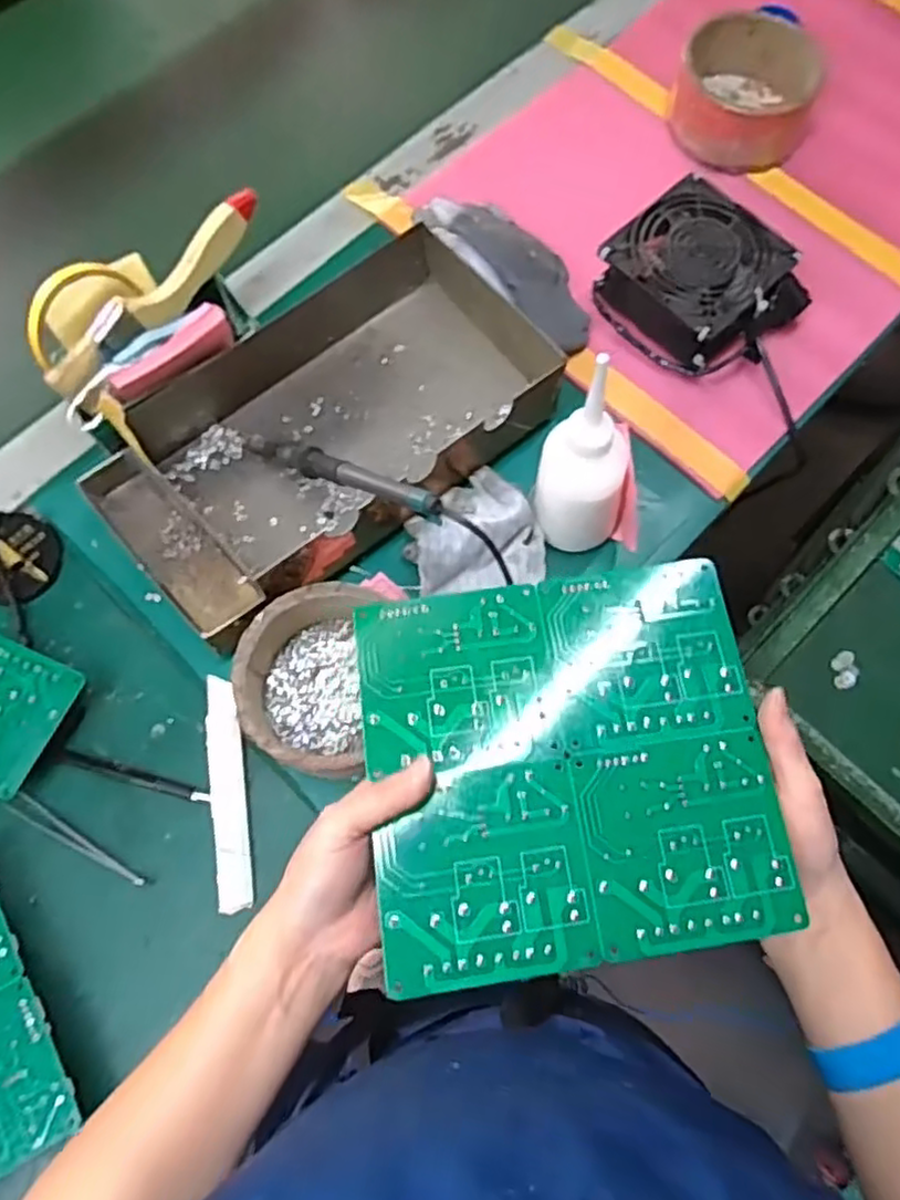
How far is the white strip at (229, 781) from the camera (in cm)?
49.3
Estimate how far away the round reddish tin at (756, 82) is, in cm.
65.9
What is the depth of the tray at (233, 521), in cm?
54.5
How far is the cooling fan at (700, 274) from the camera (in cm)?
59.7
